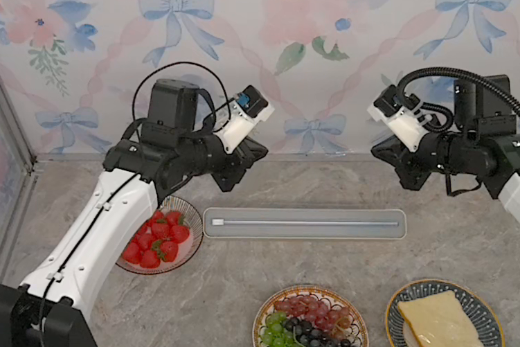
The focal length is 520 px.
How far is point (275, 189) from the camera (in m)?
1.180
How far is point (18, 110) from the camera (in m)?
1.156
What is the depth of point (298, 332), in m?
0.909
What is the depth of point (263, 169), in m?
1.220
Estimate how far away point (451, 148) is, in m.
0.688
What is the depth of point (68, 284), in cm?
49.8
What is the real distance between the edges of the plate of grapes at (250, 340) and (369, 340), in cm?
21.0
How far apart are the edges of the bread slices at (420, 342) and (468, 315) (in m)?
0.109
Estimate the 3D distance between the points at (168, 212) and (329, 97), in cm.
43.6
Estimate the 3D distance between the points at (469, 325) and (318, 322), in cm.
26.8
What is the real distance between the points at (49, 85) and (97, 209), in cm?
67.1
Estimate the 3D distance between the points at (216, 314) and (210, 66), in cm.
50.7
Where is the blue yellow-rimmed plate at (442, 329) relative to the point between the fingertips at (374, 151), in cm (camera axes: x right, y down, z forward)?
14.1, 30.6, 8.4
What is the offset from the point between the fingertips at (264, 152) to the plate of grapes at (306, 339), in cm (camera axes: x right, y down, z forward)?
7.5, 31.7, 7.1
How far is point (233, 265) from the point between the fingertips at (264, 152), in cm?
30.9
